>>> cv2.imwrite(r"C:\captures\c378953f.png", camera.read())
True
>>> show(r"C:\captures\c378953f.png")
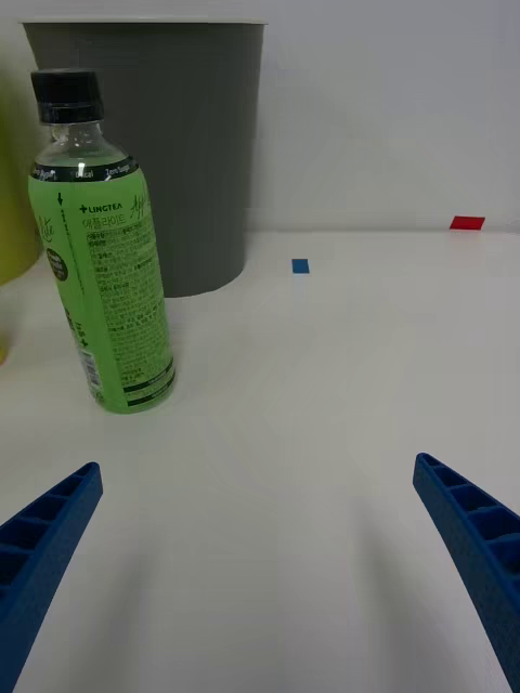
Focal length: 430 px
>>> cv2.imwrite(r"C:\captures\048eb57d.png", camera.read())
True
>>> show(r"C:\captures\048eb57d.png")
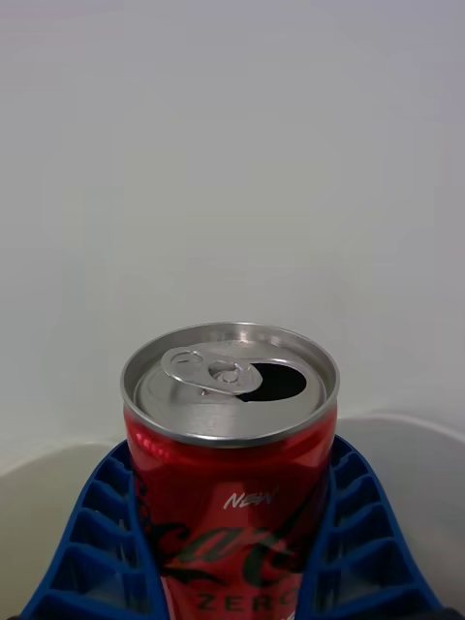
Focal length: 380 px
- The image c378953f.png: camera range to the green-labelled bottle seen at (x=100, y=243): 9.0 inches
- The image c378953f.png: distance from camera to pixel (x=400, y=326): 15.7 inches
